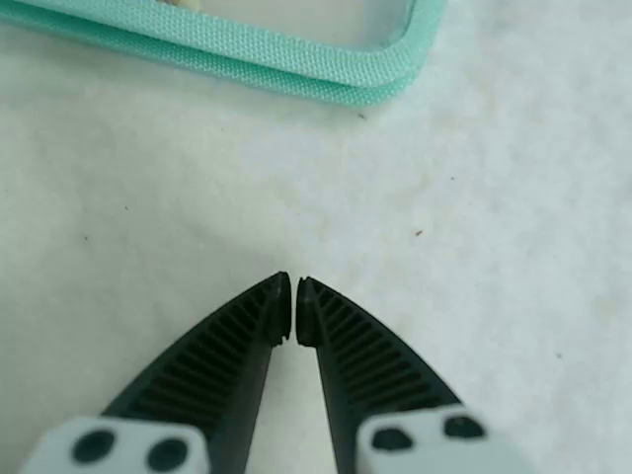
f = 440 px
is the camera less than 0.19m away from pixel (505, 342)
Yes.
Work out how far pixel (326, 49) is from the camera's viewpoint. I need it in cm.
~15.1cm.
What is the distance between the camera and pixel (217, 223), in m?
~0.154m.
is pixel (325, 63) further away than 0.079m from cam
Yes.
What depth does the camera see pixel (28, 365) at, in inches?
~5.7in.
